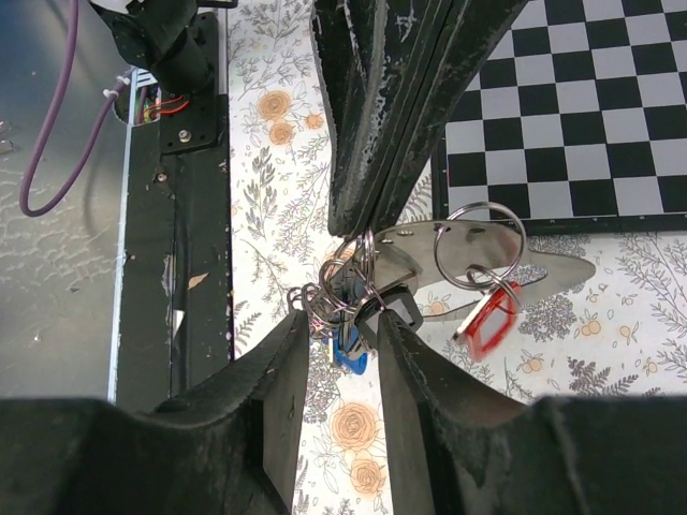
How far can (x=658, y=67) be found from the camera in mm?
437

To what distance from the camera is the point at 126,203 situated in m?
0.53

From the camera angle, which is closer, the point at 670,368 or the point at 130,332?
the point at 670,368

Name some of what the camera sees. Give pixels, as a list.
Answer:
- keys (403, 311)

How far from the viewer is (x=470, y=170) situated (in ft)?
1.44

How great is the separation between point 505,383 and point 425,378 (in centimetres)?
33.8

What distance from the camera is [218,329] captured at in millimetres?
457

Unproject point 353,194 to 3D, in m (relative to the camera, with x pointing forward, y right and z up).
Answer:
(0.117, 0.003, 0.016)

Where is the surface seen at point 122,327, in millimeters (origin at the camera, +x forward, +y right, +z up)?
(475, -227, -72)

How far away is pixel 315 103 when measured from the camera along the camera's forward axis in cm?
52.5

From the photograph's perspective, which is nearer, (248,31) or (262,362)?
(262,362)

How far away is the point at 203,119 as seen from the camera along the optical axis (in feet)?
1.76

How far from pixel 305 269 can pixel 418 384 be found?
379 millimetres

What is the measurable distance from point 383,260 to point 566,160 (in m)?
0.36

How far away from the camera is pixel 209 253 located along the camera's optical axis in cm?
48.6

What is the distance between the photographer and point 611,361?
1.254 ft

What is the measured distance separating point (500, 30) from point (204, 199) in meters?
0.45

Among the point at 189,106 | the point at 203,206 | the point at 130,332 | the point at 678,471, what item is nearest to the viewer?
the point at 678,471
